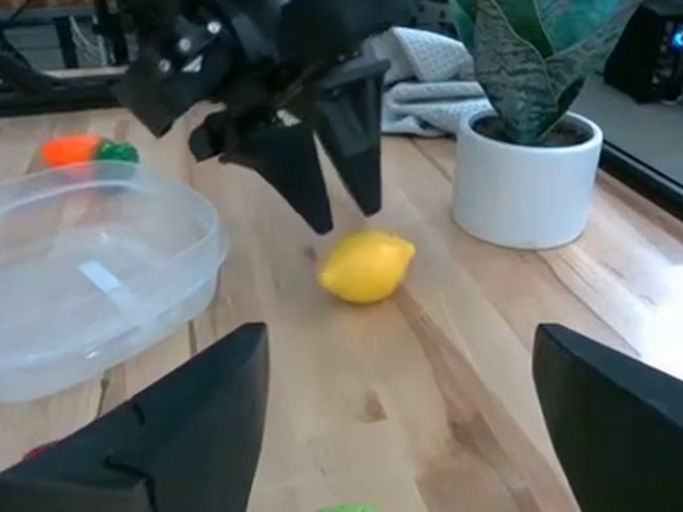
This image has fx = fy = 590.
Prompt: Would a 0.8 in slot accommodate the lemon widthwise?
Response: no

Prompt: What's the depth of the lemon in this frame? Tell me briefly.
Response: Around 13 in.

